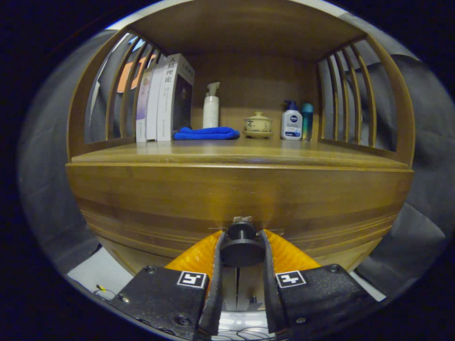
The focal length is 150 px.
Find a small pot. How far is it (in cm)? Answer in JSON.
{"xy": [258, 123], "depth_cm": 37.6}
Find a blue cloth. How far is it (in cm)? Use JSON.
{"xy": [220, 133], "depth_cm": 32.1}
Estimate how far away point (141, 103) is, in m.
0.265
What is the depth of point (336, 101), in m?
0.325
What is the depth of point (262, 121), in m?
0.374
